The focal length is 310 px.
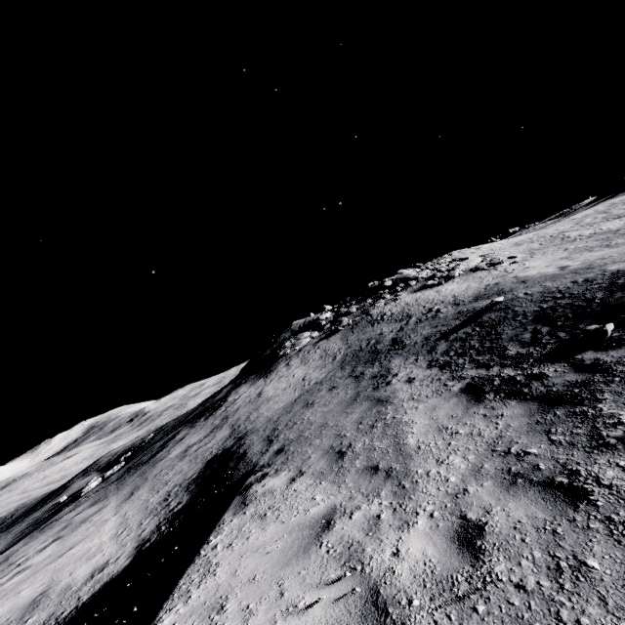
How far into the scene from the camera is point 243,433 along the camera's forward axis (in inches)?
495

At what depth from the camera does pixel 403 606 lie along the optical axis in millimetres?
2621

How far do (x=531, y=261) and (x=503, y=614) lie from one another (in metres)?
19.8

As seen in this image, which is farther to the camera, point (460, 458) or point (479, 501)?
point (460, 458)

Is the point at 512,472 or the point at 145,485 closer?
the point at 512,472

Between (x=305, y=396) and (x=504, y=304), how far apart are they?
8462mm

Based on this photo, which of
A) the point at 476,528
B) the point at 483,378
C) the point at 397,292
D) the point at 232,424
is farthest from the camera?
the point at 397,292

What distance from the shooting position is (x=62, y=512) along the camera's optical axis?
12273 mm

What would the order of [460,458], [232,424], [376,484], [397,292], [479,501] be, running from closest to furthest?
1. [479,501]
2. [460,458]
3. [376,484]
4. [232,424]
5. [397,292]

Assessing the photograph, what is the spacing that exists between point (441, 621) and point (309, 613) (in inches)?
45.7

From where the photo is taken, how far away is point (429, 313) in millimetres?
15727

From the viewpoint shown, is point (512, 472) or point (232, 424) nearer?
point (512, 472)

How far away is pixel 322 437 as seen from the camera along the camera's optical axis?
8016mm

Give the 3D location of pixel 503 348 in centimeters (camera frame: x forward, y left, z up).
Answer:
(834, -510, -95)

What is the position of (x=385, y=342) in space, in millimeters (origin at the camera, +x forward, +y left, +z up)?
(14805, -3447, -1411)

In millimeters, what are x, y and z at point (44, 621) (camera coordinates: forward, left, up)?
(6562, 5629, -6491)

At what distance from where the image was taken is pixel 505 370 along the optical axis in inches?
271

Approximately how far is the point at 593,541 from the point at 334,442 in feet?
17.3

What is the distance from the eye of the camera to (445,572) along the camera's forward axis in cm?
283

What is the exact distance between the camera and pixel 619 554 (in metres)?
2.30

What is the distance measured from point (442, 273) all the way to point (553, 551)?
21.5 metres

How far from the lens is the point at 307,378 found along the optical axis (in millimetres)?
15805

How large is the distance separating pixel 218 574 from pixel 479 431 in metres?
4.24
